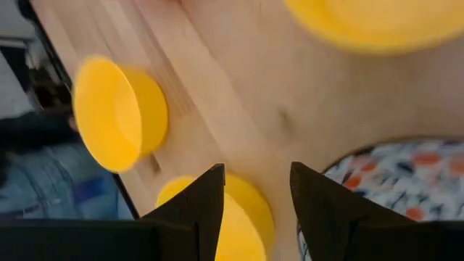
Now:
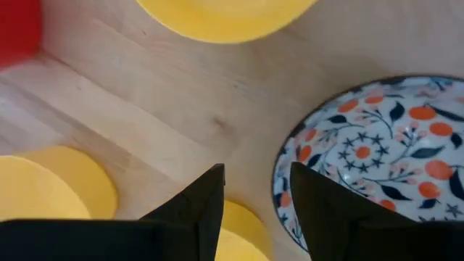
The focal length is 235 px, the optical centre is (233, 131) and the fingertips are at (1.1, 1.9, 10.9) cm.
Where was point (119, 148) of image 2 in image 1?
[188, 96]
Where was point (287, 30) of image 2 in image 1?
[395, 58]
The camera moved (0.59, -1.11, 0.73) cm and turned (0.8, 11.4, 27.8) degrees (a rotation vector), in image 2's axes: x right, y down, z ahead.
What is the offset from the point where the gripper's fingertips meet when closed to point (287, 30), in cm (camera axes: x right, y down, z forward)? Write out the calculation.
Match in image 1: (395, 58)
Lens distortion: small
With the camera's turn undone = (395, 58) rotated by (-0.8, -11.4, -27.8) degrees = (290, 18)
Shift in y = 18 − 30 = -12 px
Pixels from centre = 18 − 131 = -113 px
Depth = (focal length × move down − pixels from centre × move ahead) / shift = (235 × (-1.11) − (-113) × 0.73) / (-12) = (-260.85 − (-82.49)) / (-12) = -178.36 / (-12) = 14.9 cm
Right of the camera = (x − centre x) × depth / focal length = (287 − 233) × 14.9 / 235 = 3.4 cm
Down from the camera = (y − centre y) × depth / focal length = (30 − 131) × 14.9 / 235 = -6.4 cm
Offset = (right, down, depth) − fingertips = (3.4, -6.4, 14.9) − (1.1, 1.9, 10.9) = (2.3, -8.3, 4.0) cm
Between the fingers? no
